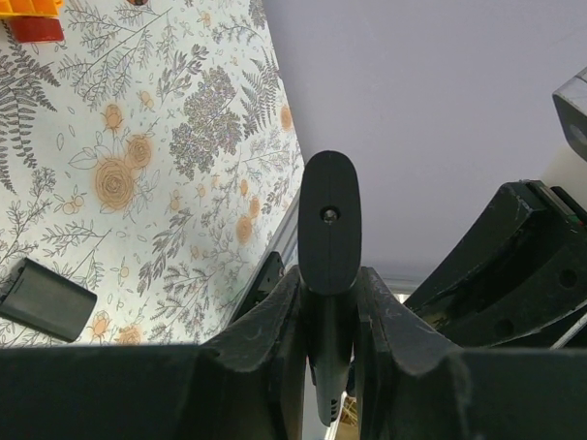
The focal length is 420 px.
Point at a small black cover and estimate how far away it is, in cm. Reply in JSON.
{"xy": [47, 303], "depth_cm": 29.1}
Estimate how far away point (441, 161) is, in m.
0.720
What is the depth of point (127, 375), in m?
0.032
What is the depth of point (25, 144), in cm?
28.0
